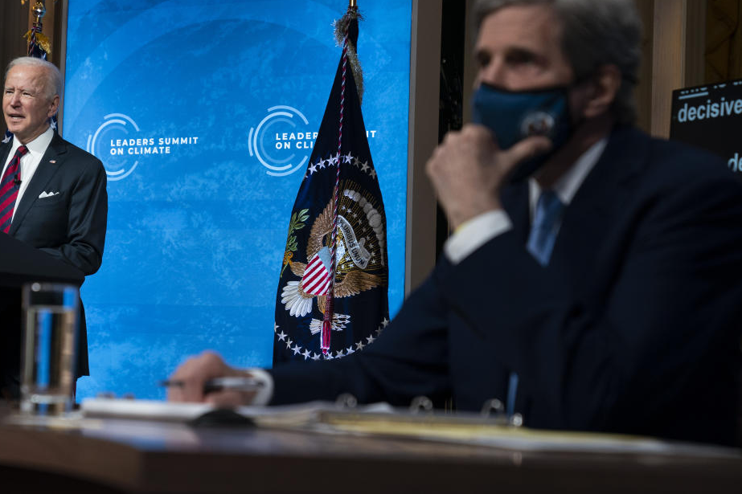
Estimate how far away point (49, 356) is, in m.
2.498
